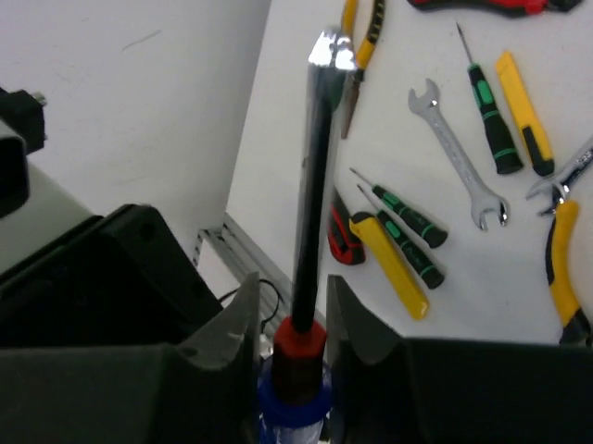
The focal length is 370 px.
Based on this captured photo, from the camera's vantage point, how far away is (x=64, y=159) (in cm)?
62.9

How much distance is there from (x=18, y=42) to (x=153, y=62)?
0.188 m

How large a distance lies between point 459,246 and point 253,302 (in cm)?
24.5

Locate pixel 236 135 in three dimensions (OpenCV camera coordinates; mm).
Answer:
(-136, -188, 769)

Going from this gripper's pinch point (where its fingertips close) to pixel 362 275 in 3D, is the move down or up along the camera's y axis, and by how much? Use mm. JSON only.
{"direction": "down", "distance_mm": 33}

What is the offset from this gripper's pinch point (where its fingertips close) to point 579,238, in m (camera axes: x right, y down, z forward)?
(0.189, -0.014, 0.093)

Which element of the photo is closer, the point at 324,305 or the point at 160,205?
the point at 324,305

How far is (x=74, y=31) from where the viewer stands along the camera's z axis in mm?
564

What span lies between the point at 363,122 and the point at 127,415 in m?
0.403

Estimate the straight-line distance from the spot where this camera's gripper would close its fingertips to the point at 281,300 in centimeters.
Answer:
40.7

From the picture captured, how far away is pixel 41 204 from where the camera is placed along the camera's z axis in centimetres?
13.9

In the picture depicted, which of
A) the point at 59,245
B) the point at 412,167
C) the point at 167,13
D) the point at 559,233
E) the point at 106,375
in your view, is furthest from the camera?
the point at 167,13

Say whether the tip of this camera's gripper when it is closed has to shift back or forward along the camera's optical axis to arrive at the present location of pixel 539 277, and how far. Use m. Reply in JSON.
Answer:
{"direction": "forward", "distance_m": 0.112}

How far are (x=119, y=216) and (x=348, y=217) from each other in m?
0.297

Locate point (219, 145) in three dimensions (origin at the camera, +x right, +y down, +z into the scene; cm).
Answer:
(-17.1, -16.5, 76.2)

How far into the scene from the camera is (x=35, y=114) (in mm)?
117

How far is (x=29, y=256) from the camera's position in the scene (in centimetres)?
13.2

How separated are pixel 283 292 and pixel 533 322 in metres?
0.340

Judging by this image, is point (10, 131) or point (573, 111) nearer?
point (10, 131)

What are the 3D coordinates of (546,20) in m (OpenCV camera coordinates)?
(0.178, -0.148, 0.261)

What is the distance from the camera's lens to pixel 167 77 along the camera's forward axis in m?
0.656

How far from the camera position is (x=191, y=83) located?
26.85 inches

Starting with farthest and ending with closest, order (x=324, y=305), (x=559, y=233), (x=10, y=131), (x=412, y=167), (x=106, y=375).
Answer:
(x=324, y=305), (x=412, y=167), (x=559, y=233), (x=10, y=131), (x=106, y=375)

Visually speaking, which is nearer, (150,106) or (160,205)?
(150,106)

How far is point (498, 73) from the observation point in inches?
11.08

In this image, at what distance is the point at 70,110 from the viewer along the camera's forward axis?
60.3cm

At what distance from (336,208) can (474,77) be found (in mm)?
191
